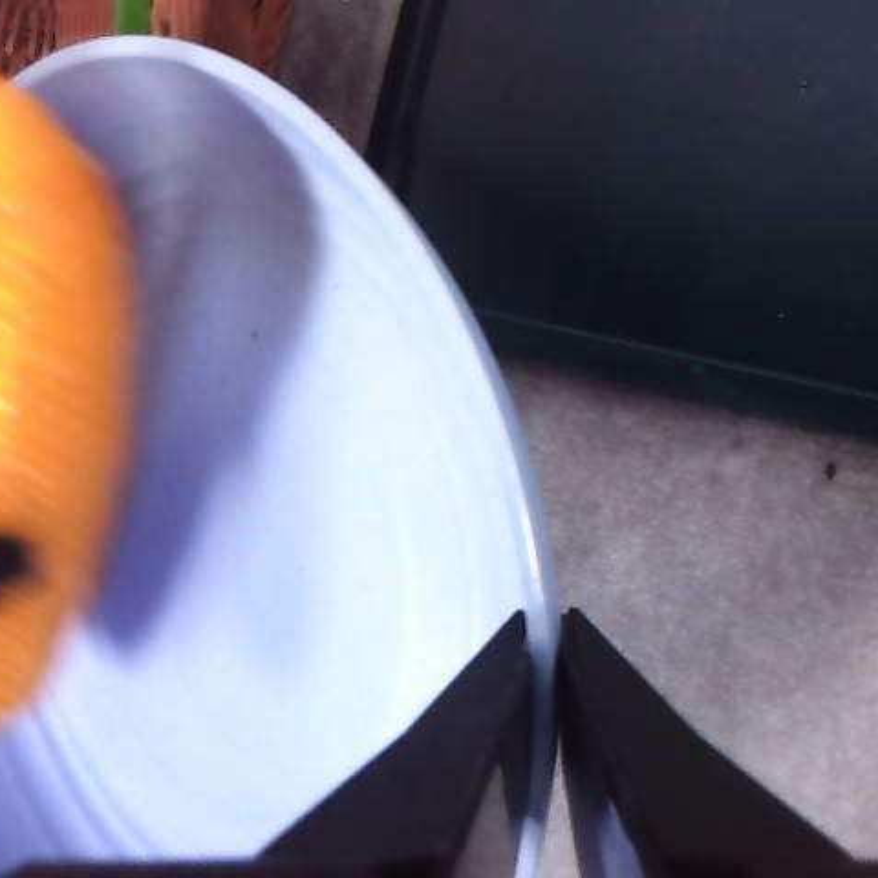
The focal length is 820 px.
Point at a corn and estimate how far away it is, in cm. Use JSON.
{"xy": [26, 386], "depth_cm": 14.0}
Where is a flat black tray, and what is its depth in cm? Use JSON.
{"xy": [765, 203], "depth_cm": 21.5}
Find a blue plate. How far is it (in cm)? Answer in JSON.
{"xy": [310, 549], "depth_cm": 16.8}
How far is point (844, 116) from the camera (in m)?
0.208
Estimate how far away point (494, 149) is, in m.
0.259
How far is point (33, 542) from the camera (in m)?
0.150
